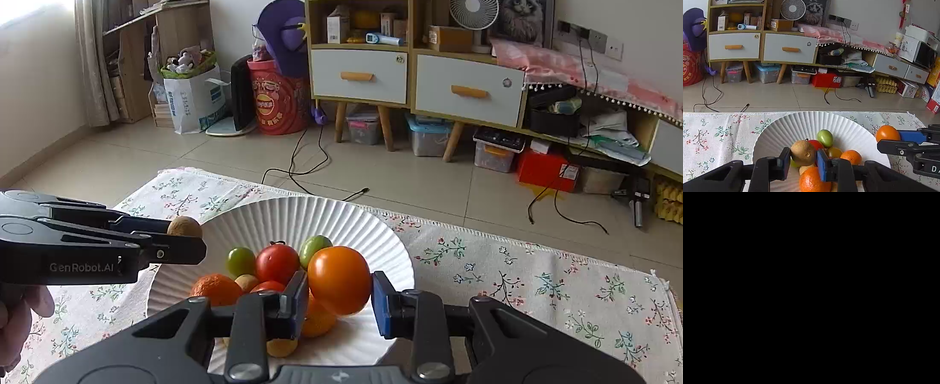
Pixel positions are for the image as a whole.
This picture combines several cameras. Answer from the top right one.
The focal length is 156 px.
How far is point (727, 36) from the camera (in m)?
0.808
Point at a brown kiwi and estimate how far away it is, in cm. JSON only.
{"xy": [803, 152], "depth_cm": 14.9}
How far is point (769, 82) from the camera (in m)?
1.141
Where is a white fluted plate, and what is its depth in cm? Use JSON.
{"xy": [787, 125], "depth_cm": 26.1}
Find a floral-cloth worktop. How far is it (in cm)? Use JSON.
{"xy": [703, 136], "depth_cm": 24.7}
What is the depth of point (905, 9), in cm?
106.7
